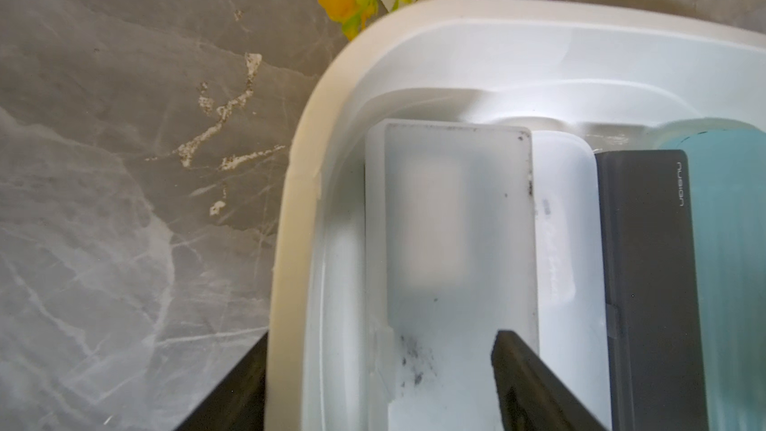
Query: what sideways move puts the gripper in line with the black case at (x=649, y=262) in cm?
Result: Right by 16.9 centimetres.
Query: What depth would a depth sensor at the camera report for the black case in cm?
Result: Roughly 19.4 centimetres.
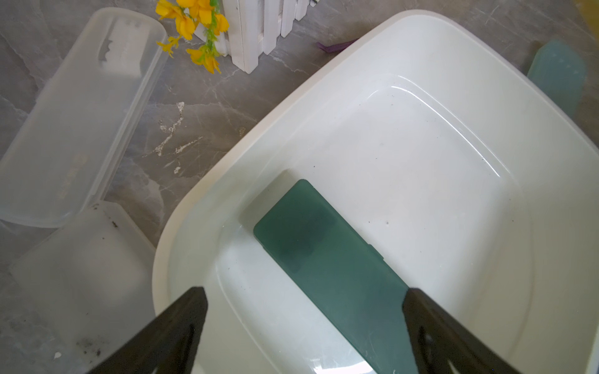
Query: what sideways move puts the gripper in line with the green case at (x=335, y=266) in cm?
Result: Right by 3.1 centimetres.
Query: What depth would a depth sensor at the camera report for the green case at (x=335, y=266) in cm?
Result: Roughly 19.0 centimetres.
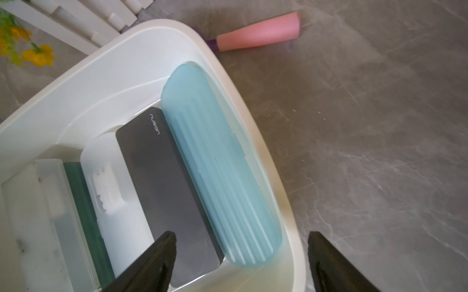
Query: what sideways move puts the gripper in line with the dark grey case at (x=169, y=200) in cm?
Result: Left by 8.6 centimetres.
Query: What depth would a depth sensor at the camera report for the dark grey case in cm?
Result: Roughly 20.2 centimetres.
